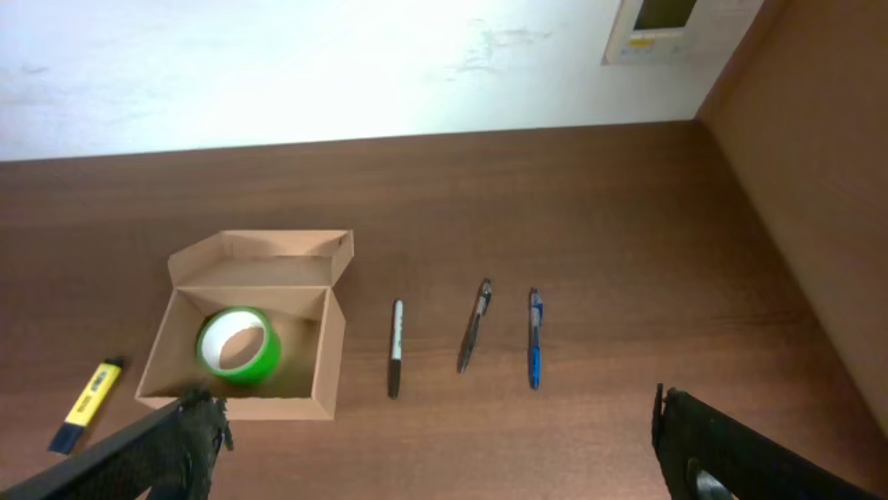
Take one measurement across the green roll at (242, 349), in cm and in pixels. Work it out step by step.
Actual size ≈ 10.1 cm
Edges: (212, 319), (268, 375)
Size in pixels = √((268 - 212)² + (375 - 319)²) = 79 px
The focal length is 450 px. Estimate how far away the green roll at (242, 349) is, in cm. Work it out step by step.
Distance from the camera = focal length × actual size / size in pixels = 450 × 10.1 / 79 = 57.5 cm
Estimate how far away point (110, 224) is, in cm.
71.9
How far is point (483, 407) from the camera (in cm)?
56.0
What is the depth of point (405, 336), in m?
0.61
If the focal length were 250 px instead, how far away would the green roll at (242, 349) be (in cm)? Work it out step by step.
Distance from the camera = focal length × actual size / size in pixels = 250 × 10.1 / 79 = 32.0 cm
